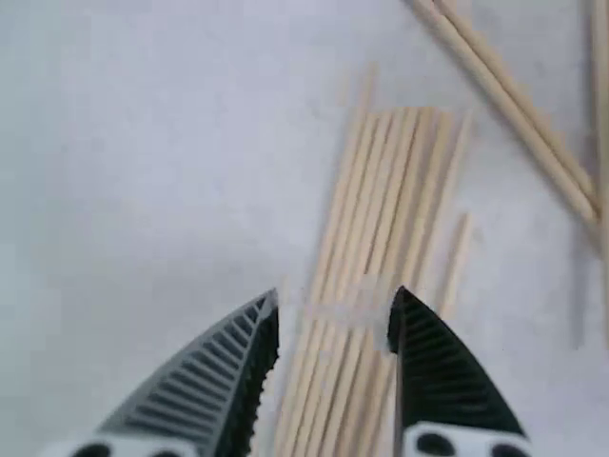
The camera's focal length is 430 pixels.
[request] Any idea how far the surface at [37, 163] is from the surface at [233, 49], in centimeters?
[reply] About 12.1 centimeters.
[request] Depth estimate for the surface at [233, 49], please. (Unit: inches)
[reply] About 8.0 inches.
